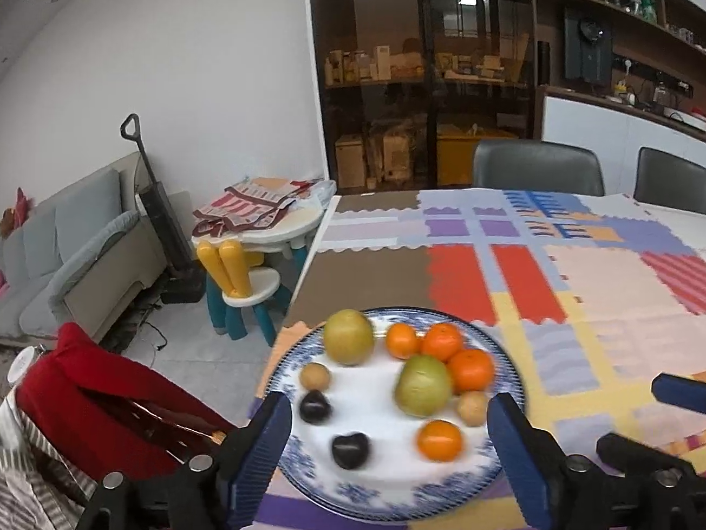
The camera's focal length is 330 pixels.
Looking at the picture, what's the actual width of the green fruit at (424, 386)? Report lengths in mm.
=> Around 41 mm.
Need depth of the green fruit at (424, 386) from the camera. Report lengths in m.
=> Around 0.231 m.
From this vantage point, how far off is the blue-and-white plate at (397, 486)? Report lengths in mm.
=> Around 205 mm.
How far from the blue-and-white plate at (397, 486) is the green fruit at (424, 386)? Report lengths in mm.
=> Around 74 mm.
